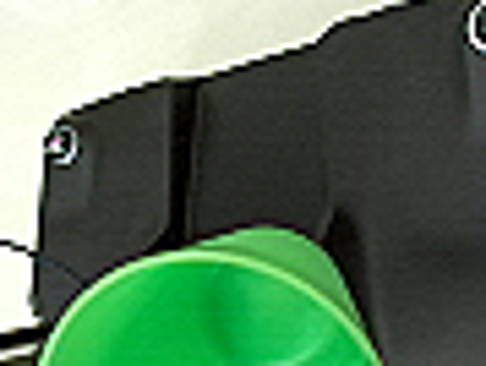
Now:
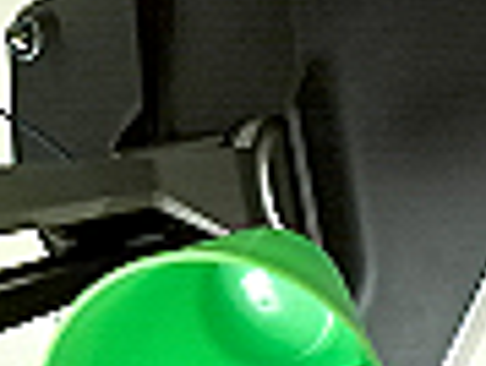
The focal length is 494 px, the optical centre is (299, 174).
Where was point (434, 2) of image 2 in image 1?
[464, 161]
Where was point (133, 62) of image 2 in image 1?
[164, 182]
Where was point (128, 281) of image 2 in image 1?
on the gripper
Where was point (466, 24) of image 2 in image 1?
out of view
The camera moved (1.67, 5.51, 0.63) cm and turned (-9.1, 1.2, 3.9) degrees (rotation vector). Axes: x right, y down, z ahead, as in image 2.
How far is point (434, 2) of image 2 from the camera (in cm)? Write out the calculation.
Same point in image 1: (464, 161)
Lens distortion: small
Without the rotation = (464, 161) rotated by (9.1, -1.2, -3.9) degrees = (452, 71)
Shift in y = 71 - 2 = 69 px
Pixels from centre = 71 - 174 = -103 px
Depth = (focal length · move down - pixels from centre · move ahead) / shift = (494 · 5.51 - (-103) · 0.63) / 69 = (2721.94 - (-64.89)) / 69 = 2786.83 / 69 = 40.4 cm
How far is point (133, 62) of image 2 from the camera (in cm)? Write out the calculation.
Same point in image 1: (164, 182)
Lens distortion: small
Without the rotation = (164, 182) rotated by (9.1, -1.2, -3.9) degrees = (150, 113)
Shift in y = 113 - 62 = 51 px
Pixels from centre = 113 - 174 = -61 px
Depth = (focal length · move down - pixels from centre · move ahead) / shift = (494 · 5.51 - (-61) · 0.63) / 51 = (2721.94 - (-38.43)) / 51 = 2760.37 / 51 = 54.1 cm
